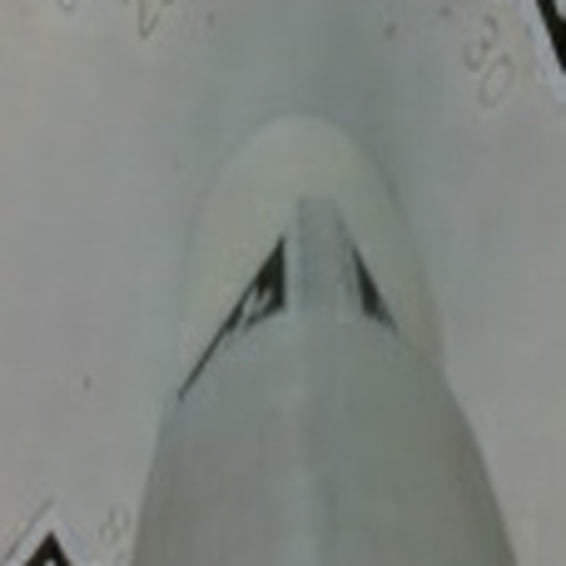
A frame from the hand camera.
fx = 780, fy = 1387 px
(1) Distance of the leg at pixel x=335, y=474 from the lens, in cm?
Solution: 7.3
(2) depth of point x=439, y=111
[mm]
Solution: 144
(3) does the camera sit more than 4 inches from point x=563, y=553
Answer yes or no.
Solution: yes
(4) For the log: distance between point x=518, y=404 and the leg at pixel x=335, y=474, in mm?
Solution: 91
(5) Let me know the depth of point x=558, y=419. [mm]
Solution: 155
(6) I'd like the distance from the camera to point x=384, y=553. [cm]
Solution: 6.8
